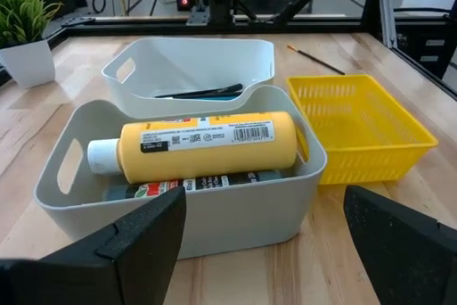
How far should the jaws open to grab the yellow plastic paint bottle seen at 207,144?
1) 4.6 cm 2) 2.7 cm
1
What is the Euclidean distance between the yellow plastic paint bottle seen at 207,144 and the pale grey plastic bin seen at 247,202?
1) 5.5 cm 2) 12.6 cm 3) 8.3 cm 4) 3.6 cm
1
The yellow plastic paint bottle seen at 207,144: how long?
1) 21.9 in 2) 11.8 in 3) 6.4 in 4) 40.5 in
3
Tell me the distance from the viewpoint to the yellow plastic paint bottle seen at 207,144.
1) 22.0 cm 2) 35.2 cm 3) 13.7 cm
1
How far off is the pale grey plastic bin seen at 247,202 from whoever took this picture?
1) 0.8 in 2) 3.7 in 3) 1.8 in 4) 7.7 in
4
